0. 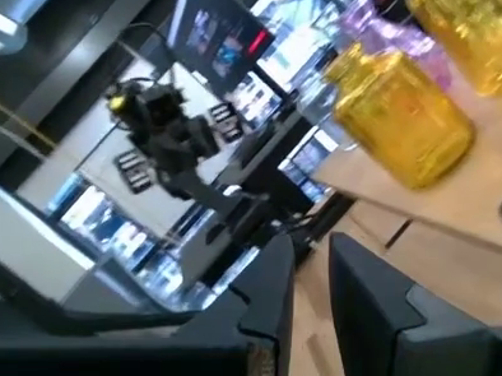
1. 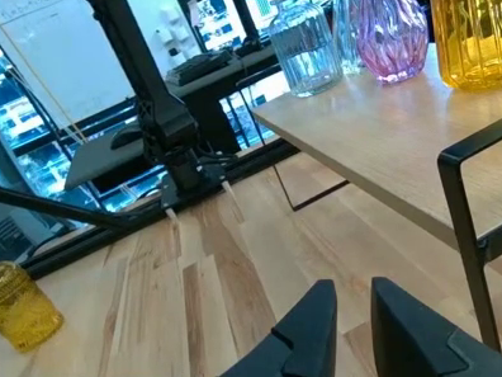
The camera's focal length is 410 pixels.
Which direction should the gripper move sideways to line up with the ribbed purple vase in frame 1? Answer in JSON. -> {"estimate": "right"}
